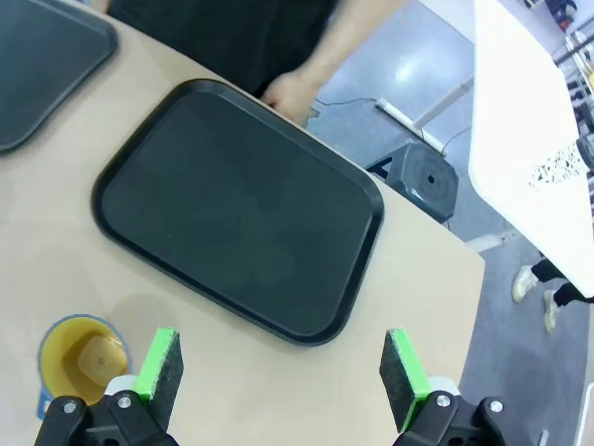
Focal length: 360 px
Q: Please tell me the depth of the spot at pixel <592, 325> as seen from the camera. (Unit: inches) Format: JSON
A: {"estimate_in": 87}
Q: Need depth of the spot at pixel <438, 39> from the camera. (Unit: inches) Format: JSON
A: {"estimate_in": 91}
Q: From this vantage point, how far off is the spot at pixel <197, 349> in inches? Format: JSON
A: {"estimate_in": 14}
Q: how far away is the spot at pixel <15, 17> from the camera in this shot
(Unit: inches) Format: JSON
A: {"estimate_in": 15}
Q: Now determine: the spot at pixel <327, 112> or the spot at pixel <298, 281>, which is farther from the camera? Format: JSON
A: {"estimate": "spot at pixel <327, 112>"}
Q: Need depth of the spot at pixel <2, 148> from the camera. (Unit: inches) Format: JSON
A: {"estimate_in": 13}
